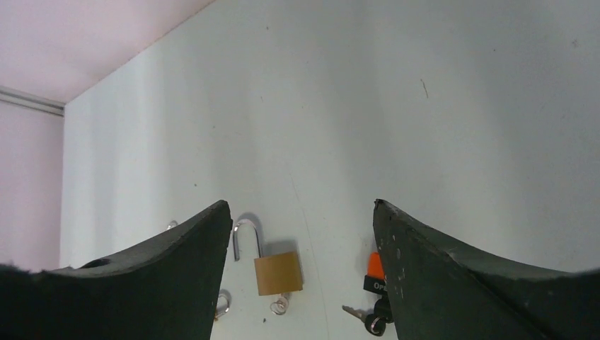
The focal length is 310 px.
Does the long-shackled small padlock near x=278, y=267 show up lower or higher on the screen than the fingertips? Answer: lower
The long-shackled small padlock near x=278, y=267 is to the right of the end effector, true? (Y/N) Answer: N
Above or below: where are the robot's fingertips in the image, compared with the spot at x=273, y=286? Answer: above
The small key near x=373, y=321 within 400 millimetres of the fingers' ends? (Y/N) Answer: Y
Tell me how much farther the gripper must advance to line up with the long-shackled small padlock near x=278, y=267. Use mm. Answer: 75 millimetres
